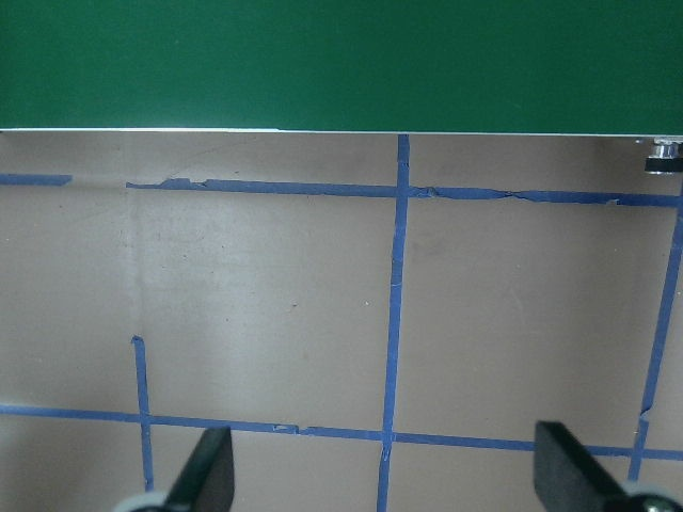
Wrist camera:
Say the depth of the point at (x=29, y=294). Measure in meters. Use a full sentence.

From the viewpoint of this photo, the point at (x=29, y=294) is 0.485 meters away.

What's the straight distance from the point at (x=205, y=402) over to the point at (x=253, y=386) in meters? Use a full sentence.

Measured in 3D, the distance from the point at (x=205, y=402) to the point at (x=253, y=386) is 0.053 meters.

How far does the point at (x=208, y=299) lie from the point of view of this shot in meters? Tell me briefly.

The camera depth at the point at (x=208, y=299) is 0.472 meters.

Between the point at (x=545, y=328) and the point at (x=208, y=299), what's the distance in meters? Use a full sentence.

The point at (x=208, y=299) lies at a distance from the point at (x=545, y=328) of about 0.315 meters.

